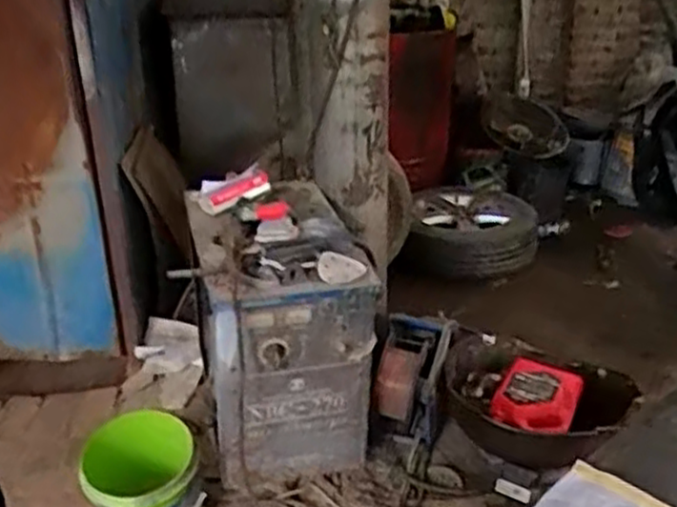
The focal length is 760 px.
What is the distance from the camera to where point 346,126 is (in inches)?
83.70

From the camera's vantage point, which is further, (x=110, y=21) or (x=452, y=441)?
(x=110, y=21)

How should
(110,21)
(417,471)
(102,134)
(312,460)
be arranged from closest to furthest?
(312,460) < (417,471) < (102,134) < (110,21)

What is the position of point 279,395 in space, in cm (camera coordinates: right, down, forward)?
(-13.7, 33.0, 176.2)

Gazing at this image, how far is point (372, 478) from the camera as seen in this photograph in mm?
1961

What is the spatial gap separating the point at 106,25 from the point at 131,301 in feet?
3.081

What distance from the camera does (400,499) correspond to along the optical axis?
1.908 m

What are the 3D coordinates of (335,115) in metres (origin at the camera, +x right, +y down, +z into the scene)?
(-0.009, -0.384, 2.108)

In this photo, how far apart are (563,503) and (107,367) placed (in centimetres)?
196.1

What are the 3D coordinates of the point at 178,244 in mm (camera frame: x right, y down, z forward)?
(-540, -31, 2554)

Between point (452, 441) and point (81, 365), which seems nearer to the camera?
point (452, 441)

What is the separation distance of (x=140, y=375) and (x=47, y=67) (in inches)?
38.08

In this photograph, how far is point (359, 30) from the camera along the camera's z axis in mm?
2006

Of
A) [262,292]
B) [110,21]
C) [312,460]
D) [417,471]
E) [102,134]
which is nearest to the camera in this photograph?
[262,292]

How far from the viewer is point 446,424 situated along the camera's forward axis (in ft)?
6.468

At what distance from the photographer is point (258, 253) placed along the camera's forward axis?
5.522ft

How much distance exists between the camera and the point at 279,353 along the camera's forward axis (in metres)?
1.734

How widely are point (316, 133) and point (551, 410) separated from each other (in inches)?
40.25

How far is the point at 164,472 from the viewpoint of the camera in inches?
67.50

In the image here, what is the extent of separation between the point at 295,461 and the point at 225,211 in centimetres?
64.1

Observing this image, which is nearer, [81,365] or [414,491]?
[414,491]

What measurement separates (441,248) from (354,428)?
1.103 metres

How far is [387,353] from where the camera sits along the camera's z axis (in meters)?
1.971
